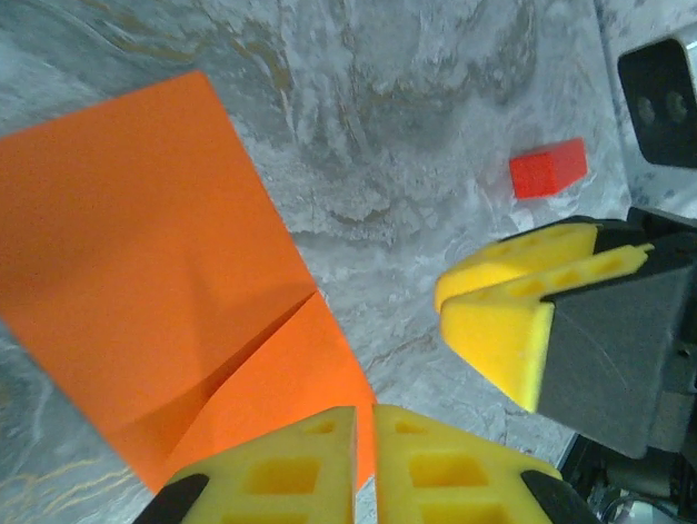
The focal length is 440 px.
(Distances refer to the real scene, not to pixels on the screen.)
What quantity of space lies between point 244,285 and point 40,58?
0.098 meters

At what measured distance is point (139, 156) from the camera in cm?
15.1

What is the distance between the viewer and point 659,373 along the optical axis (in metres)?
0.118

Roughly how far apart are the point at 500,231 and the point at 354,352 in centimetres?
15.1

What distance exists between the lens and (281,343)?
187mm

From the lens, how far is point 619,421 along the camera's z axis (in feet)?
0.407

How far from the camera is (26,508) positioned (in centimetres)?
13.0

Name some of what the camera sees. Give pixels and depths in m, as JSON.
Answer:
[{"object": "tiny red cube", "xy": [546, 168], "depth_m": 0.291}, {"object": "paper", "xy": [138, 253], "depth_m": 0.150}]

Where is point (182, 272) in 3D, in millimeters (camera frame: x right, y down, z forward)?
(-61, 4, 160)

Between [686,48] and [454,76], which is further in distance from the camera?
[454,76]

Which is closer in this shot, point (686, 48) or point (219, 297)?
point (686, 48)

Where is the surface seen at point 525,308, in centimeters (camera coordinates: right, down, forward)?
(5.0, 1.3, 12.2)

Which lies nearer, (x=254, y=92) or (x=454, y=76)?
(x=254, y=92)

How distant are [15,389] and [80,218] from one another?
0.054 m

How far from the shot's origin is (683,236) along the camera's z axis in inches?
5.03

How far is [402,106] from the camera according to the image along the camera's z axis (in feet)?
0.781

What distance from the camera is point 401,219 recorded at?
0.237 metres

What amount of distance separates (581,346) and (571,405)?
19 millimetres
